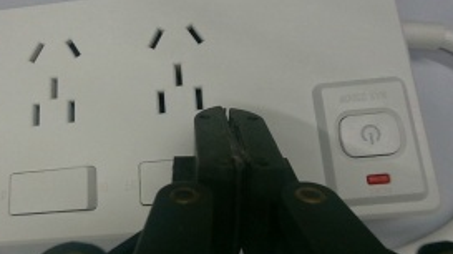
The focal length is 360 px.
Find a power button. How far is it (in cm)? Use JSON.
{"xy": [370, 135], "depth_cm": 10.9}
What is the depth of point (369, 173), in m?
0.11
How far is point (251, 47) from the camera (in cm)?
12.2
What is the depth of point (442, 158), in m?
0.13
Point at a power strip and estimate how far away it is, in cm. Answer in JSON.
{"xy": [22, 108], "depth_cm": 12.5}
